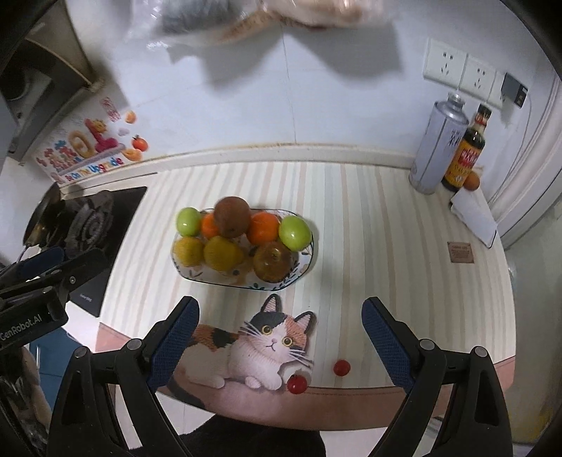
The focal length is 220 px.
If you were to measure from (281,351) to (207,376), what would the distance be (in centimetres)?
14.1

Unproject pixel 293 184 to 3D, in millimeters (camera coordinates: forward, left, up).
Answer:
(483, -32, 125)

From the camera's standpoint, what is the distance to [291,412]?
0.873ft

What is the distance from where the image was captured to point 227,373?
1.015ft

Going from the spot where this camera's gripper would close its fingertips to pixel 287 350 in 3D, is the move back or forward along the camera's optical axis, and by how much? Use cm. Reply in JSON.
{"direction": "forward", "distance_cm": 19.1}

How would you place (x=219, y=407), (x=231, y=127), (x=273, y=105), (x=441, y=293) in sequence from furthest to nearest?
(x=231, y=127) → (x=273, y=105) → (x=441, y=293) → (x=219, y=407)

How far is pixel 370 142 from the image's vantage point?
0.445m

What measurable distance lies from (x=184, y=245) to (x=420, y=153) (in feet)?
1.701

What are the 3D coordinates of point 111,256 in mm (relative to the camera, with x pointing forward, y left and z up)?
(455, 454, -45)

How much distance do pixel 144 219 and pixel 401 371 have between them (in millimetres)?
609

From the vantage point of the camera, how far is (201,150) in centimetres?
52.8

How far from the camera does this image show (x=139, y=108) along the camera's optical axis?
38.7cm

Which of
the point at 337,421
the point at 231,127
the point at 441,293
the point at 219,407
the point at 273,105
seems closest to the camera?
the point at 337,421

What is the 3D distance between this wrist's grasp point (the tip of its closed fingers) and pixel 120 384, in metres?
0.101

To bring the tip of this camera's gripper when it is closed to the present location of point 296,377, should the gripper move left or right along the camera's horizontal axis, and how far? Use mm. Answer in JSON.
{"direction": "right", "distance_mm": 25}

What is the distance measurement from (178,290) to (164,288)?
3.9 centimetres

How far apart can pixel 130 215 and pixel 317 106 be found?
0.564 meters

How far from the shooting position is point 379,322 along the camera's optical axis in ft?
0.291

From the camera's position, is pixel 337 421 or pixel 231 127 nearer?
pixel 337 421

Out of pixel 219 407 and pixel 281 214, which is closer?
pixel 219 407

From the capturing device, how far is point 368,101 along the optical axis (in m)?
0.350

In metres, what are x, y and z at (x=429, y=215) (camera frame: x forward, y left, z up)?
(0.401, -0.336, 0.053)

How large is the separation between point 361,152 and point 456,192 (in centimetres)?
28.4

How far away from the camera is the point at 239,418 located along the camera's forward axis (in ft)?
0.876

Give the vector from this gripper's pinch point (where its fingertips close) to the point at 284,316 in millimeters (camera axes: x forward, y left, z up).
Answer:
(220, -7, -92)

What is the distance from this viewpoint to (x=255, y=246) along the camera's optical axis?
0.409 meters

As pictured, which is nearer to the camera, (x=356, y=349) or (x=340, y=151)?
(x=356, y=349)
